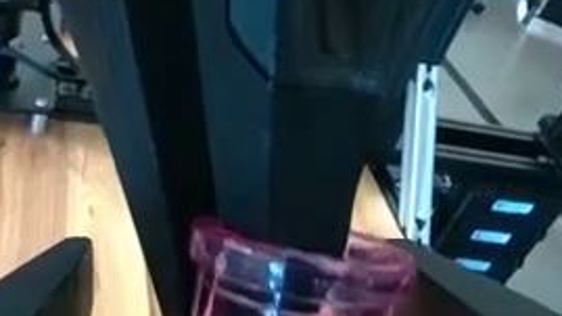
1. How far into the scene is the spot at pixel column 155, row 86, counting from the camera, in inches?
3.7in
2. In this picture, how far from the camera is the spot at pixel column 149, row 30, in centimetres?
9.3cm
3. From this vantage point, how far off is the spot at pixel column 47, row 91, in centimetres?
54.2cm
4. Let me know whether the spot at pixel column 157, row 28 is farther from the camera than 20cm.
no
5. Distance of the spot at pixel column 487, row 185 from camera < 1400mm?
yes
